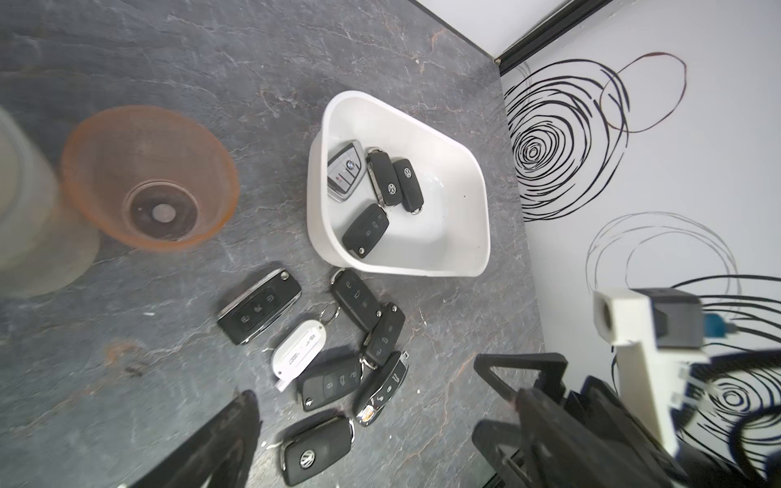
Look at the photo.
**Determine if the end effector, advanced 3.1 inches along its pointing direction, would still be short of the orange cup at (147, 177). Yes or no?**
yes

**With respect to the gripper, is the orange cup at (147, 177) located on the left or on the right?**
left

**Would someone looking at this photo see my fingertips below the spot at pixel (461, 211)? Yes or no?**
yes

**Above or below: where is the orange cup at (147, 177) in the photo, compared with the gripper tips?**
above

